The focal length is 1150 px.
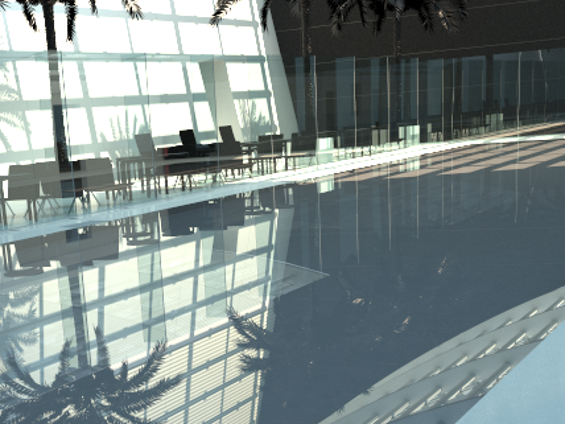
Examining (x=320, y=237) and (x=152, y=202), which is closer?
(x=320, y=237)

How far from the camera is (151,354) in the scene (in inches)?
299

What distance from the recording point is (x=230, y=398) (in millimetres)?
6215

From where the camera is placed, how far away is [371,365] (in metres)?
6.86

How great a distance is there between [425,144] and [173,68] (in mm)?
17001

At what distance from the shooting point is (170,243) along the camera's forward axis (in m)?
14.8

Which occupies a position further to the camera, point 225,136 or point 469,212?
point 225,136

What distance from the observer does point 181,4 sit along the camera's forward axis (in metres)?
39.2

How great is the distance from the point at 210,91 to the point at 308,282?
586 inches

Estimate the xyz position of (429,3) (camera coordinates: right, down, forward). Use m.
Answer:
(4.45, -6.18, 39.52)

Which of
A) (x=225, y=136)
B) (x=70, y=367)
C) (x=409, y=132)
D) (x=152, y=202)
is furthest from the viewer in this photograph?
(x=409, y=132)

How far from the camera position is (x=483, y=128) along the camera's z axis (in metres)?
41.7

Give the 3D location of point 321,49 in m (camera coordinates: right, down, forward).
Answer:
(1.30, -5.63, 45.04)

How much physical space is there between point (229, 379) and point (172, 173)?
55.4 ft

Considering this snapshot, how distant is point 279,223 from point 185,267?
4.37m

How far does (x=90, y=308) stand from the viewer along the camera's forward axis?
9791 millimetres

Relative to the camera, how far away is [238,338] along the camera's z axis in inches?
314

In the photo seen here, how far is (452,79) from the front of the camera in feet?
137

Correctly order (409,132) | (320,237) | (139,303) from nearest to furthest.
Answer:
(139,303)
(320,237)
(409,132)

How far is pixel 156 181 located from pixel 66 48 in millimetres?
10790

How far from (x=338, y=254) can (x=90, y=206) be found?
9006 mm

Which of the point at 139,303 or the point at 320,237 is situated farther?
the point at 320,237

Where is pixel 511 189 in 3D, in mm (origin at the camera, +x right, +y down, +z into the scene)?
(3611, -280, 19590)
